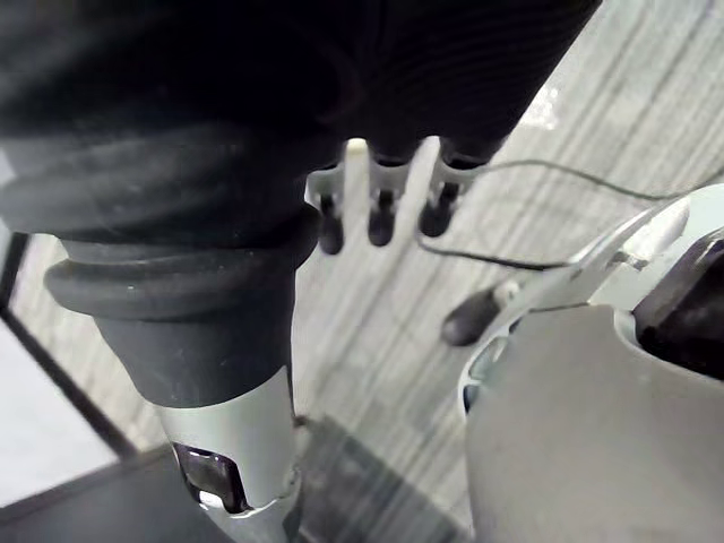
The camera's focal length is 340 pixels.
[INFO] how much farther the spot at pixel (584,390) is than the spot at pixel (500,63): 0.08 metres
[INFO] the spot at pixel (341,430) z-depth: 0.64 metres
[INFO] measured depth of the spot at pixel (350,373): 0.63 metres
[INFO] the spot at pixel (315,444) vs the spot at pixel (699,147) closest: the spot at pixel (699,147)
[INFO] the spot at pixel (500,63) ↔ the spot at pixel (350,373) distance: 0.60 metres
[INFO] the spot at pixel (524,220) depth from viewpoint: 0.51 metres
